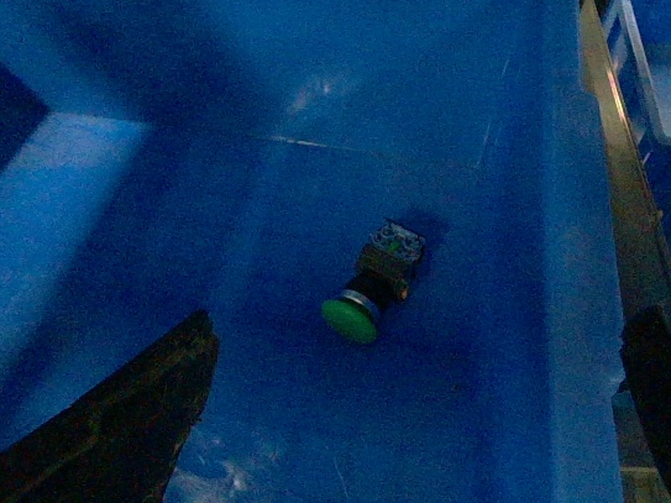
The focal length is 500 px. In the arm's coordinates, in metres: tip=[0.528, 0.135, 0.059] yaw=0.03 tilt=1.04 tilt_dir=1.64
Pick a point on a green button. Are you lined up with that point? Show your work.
Green button: at (345, 317)
Where the gripper would land if it went straight down: (416, 433)
Offset right in the picture ≈ -0.040 m
Offset up in the picture ≈ 0.061 m
Picture right, in the arm's axes = (cos(yaw), sin(yaw)) = (cos(0.03), sin(0.03)) = (1.000, 0.030)
Picture up, in the arm's axes = (-sin(yaw), cos(yaw)) = (-0.030, 1.000)
Move = offset right × picture right + offset up × picture up = -0.040 × (1.000, 0.030) + 0.061 × (-0.030, 1.000) = (-0.042, 0.060) m
New position = tip + move = (0.528, 0.135) + (-0.042, 0.060) = (0.486, 0.195) m
Distance to move = √((-0.042)² + 0.060²) = 0.073 m
Lined up (within 0.02 m)? 0.073 ≥ 0.02, so no
